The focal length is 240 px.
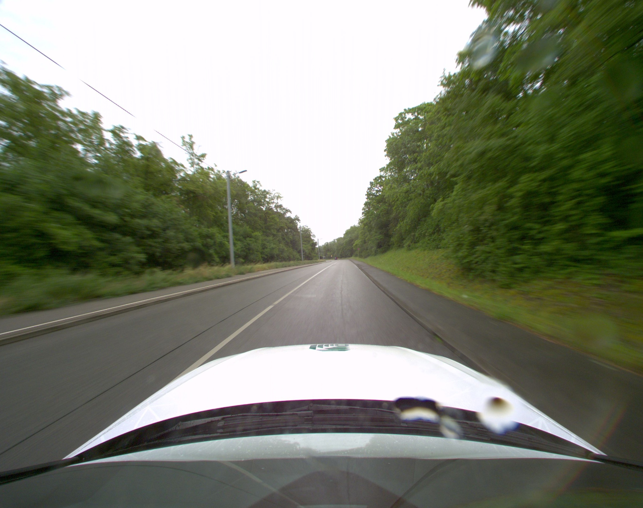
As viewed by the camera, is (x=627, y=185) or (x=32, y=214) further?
(x=32, y=214)

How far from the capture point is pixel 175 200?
2161 cm

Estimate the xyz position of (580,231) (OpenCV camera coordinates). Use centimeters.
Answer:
(666, -55, 630)

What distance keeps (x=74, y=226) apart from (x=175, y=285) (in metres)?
4.42

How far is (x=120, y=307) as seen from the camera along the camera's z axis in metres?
6.79

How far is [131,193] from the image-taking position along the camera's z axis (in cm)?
1309

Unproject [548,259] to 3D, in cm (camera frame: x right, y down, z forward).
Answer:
(700, 21, 756)

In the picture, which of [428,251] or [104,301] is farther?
[428,251]

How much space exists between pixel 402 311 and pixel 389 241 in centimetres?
4045

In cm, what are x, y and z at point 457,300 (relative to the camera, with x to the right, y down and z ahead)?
(356, 127, 650)

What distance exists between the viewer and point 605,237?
19.3 feet

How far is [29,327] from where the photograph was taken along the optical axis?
16.1 ft

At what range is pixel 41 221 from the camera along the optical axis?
8.82 metres

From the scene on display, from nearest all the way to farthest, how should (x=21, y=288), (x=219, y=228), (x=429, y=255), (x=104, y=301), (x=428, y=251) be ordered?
1. (x=21, y=288)
2. (x=104, y=301)
3. (x=429, y=255)
4. (x=428, y=251)
5. (x=219, y=228)

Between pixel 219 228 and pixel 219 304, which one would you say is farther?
pixel 219 228

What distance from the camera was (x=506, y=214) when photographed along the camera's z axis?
8.71 metres

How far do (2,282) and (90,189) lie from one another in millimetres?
5935

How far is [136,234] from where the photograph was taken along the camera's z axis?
14589 millimetres

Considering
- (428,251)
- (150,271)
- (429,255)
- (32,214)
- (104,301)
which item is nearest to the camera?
(104,301)

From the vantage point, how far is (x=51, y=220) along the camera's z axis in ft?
29.5

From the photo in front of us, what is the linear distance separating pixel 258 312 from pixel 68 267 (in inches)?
339

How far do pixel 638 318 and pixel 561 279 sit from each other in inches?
104

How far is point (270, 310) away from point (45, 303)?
6.44 metres
